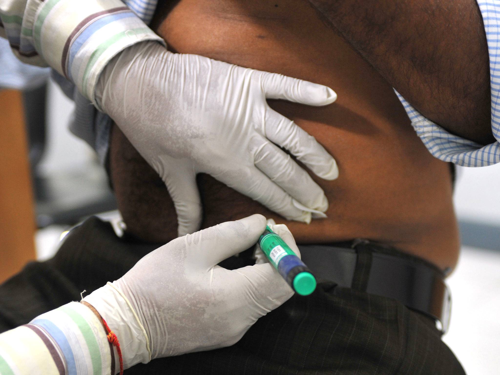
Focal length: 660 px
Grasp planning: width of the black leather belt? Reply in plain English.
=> The real-world width of the black leather belt is close to 0.034 metres.
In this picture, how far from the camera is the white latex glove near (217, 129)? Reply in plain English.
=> Looking through the camera, the white latex glove near (217, 129) is about 0.498 metres away.
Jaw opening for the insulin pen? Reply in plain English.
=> A grasp on the insulin pen requires a jaw opening of about 0.015 metres.
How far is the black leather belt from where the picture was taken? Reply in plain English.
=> From the lens, the black leather belt is about 0.524 metres away.
